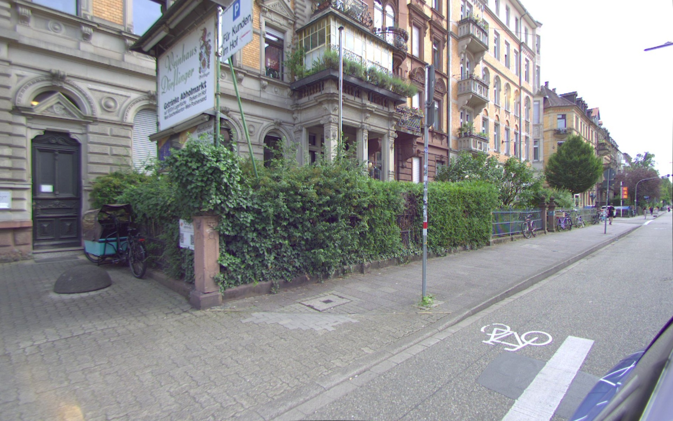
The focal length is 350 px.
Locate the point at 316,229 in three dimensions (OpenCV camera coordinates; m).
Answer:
(-0.29, 0.41, 6.32)

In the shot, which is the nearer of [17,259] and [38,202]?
[17,259]

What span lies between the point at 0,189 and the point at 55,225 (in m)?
1.38

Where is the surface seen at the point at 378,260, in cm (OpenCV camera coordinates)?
(102, 116, 774)

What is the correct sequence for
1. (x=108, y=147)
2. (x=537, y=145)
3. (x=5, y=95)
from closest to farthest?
(x=5, y=95)
(x=108, y=147)
(x=537, y=145)

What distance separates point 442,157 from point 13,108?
2023cm

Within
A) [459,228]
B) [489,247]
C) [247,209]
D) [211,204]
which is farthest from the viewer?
[489,247]

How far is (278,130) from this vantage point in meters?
13.4

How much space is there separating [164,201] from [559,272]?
28.5 feet

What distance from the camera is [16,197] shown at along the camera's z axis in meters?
8.02

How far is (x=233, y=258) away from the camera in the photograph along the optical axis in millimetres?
5228

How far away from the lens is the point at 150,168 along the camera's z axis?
463 centimetres

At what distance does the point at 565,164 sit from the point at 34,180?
4379cm

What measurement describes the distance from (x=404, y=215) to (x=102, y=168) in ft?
26.2

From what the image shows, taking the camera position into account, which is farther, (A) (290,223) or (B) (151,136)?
(B) (151,136)

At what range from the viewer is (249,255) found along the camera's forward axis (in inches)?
213

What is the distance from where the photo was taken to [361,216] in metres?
7.42

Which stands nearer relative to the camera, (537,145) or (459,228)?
(459,228)

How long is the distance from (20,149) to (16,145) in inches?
4.0

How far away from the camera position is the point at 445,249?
9.96 meters

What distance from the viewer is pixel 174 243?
18.7ft

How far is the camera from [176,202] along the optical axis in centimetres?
477

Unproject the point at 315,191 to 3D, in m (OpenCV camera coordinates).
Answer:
(-0.29, -0.26, 6.20)
